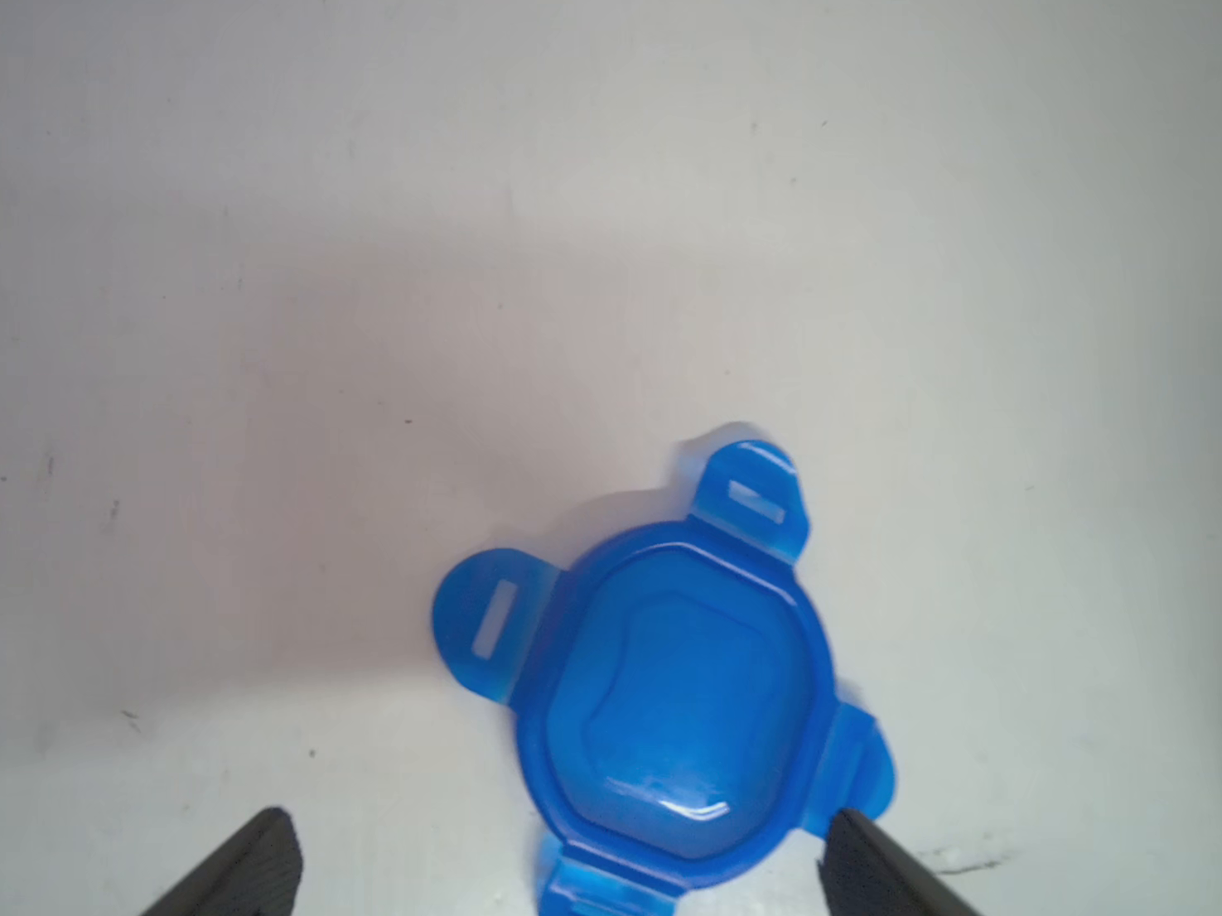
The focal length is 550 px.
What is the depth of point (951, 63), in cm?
17.8
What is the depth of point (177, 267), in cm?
13.5
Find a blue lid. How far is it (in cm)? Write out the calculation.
Position in the image: (658, 658)
Opposite edges: (521, 760), (827, 647)
Span in the image = sqrt((827 - 521)^2 + (760 - 647)^2) = 326 px
Real span: about 8.8 cm
Distance = focal length * real span / span in the image = 550 * 8.8 / 326 = 14.8 cm
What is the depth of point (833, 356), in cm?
16.4
